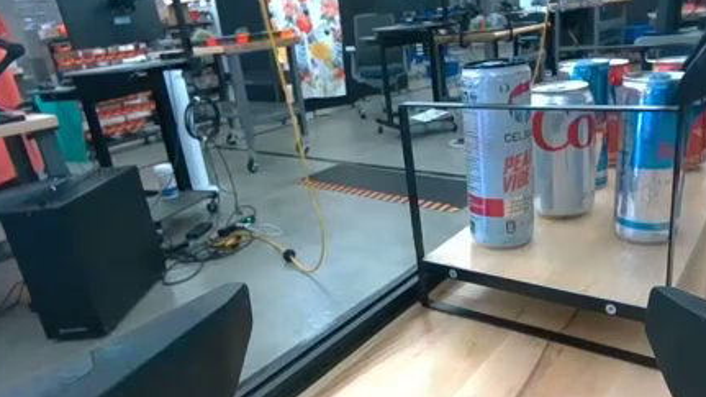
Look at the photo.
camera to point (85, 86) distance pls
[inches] Depth: 93.8 inches.
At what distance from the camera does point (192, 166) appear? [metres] About 2.931 metres.
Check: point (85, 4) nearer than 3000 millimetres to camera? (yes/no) yes
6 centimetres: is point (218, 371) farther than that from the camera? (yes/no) yes
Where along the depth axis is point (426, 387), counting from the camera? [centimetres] Roughly 35.3 centimetres.
